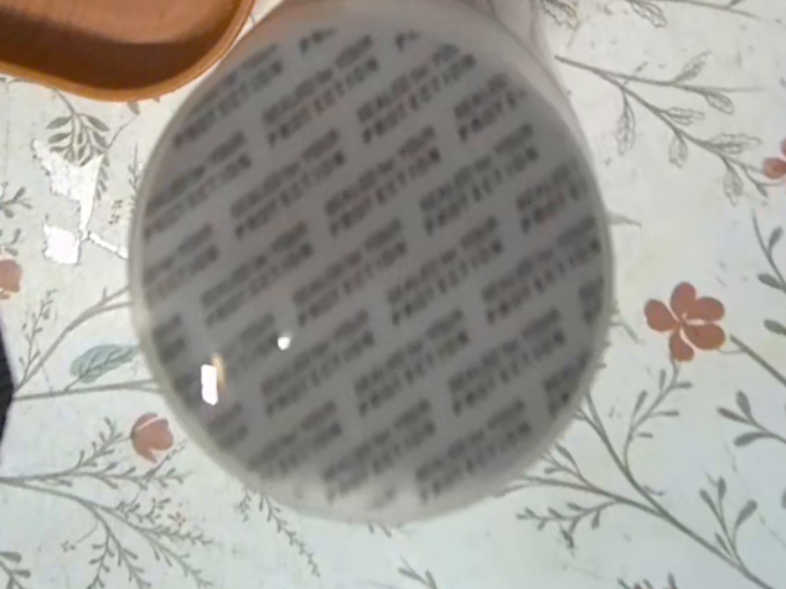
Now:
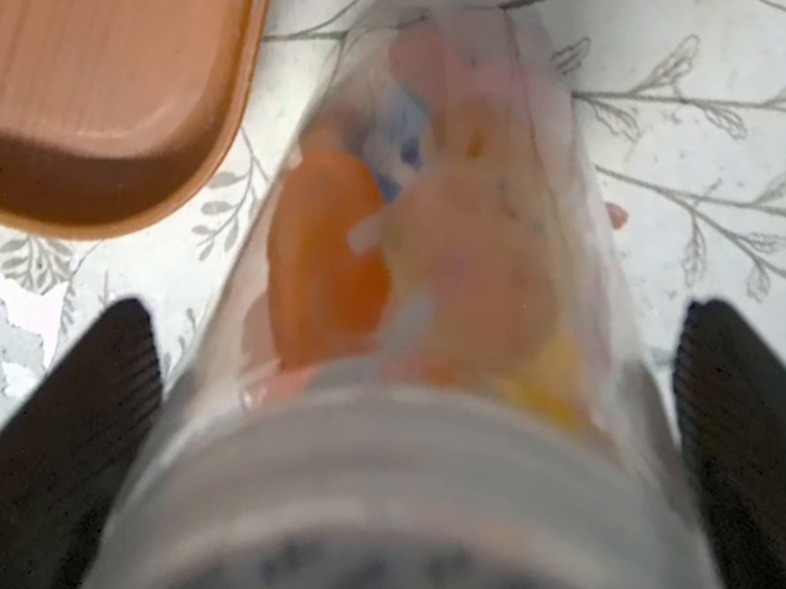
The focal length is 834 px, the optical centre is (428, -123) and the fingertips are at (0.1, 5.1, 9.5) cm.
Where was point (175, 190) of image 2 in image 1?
[198, 62]
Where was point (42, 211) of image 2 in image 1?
[89, 82]
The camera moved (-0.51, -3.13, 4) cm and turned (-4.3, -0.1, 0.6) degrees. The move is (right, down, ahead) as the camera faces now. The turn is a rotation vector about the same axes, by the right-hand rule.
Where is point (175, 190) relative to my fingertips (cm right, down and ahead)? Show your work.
In image 1: (198, 62)
Lens distortion: small
With the camera's turn undone = (198, 62) rotated by (4.3, 0.1, -0.6) degrees = (204, 0)
Disparity in y = 0 − 190 = -190 px
Pixels from centre = 0 − (-123) = 123 px
Depth = (focal length × move down − pixels from centre × move ahead) / disparity = (834 × (-3.13) − 123 × 4) / (-190) = (-2610.42 − 492) / (-190) = -3102.42 / (-190) = 16.3 cm
Right of the camera ≈ -4.9 cm
Down from the camera ≈ 5.7 cm
From the fingertips = (right, down, depth) − fingertips = (-4.9, 5.7, 16.3) − (0.1, 5.1, 9.5) = (-5.0, 0.6, 6.8) cm
Would the fingertips close on that exact spot? no
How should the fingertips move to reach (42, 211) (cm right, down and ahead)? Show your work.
In image 1: (89, 82)
Lens distortion: small
With the camera's turn undone = (89, 82) rotated by (4.3, 0.1, -0.6) degrees = (98, 20)
Disparity in y = 20 − 211 = -191 px
Pixels from centre = 20 − (-123) = 143 px
Depth = (focal length × move down − pixels from centre × move ahead) / disparity = (834 × (-3.13) − 143 × 4) / (-191) = (-2610.42 − 572) / (-191) = -3182.42 / (-191) = 16.7 cm
Right of the camera ≈ -7.7 cm
Down from the camera ≈ 6.2 cm
From the fingertips = (right, down, depth) − fingertips = (-7.7, 6.2, 16.7) − (0.1, 5.1, 9.5) = (-7.8, 1.1, 7.2) cm
Would the fingertips close on that exact spot? no
